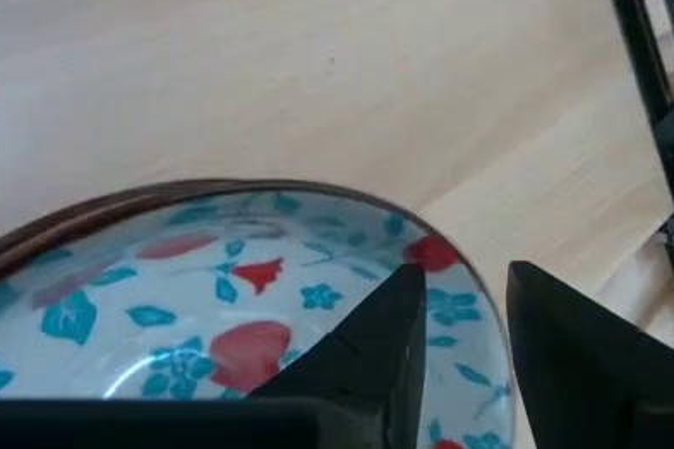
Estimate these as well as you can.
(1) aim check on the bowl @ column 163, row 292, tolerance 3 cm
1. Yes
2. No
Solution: 2. No
